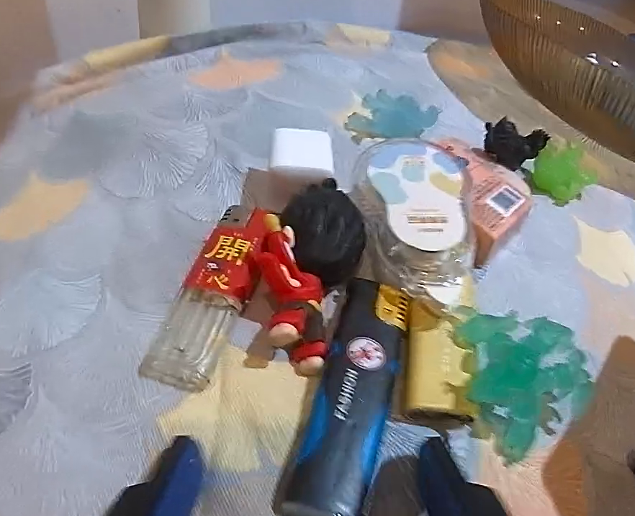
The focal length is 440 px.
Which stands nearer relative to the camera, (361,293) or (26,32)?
(361,293)

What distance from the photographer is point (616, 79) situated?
0.655ft

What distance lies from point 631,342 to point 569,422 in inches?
2.38

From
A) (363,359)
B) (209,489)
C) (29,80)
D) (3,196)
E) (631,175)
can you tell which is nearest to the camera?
(209,489)

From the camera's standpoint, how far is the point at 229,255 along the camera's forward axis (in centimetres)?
15.2

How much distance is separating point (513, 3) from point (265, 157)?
298mm

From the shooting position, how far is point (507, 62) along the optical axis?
0.919 feet

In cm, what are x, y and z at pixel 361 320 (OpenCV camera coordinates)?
(1.4, 2.0, 13.8)

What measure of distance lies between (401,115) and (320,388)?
0.164m

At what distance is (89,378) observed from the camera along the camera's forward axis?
0.124m

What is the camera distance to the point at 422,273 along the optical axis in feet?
0.457

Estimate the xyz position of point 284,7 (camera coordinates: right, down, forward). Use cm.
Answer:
(-2.8, -22.7, 35.3)

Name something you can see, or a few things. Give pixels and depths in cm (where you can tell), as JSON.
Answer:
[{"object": "ribbed amber glass bowl", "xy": [599, 81]}, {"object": "dark blue lighter", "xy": [347, 405], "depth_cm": 11.8}, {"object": "gold box", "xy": [433, 369], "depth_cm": 12.8}, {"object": "pink box", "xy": [498, 211], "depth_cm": 17.4}, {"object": "red-labelled clear lighter", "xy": [206, 304]}, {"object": "white cube", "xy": [302, 150], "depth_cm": 17.7}]

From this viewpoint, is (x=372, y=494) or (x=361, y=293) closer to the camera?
(x=372, y=494)

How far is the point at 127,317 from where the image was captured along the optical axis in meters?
0.142

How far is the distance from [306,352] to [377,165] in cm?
7.7

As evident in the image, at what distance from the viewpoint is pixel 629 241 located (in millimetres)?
202

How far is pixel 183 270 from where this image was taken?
159 mm
